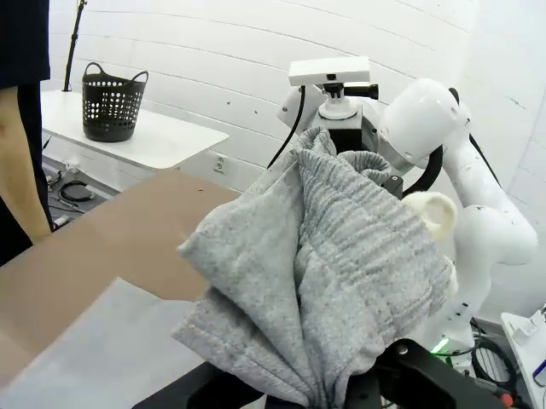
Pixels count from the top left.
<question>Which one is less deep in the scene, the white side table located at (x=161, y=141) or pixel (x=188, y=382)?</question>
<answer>Pixel (x=188, y=382)</answer>
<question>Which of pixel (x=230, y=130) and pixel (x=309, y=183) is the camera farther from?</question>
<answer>Pixel (x=230, y=130)</answer>
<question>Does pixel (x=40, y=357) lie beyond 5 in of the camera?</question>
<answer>Yes</answer>
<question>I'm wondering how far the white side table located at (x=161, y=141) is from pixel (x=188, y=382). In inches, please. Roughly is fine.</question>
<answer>42 in</answer>
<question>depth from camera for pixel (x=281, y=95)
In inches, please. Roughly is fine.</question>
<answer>65 in</answer>
